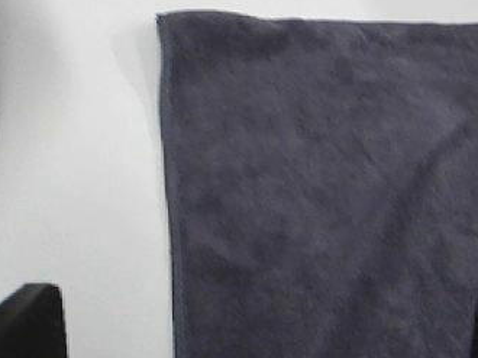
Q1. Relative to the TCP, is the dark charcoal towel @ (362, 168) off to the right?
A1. yes

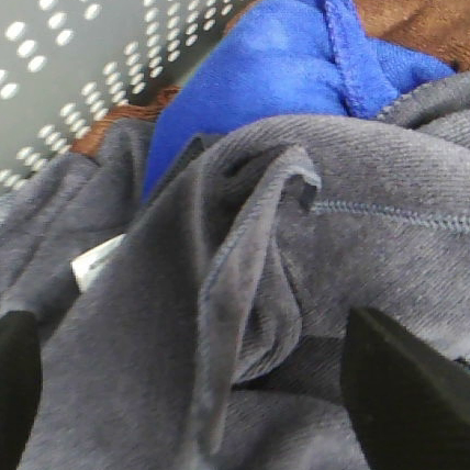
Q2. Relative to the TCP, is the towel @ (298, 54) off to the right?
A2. yes

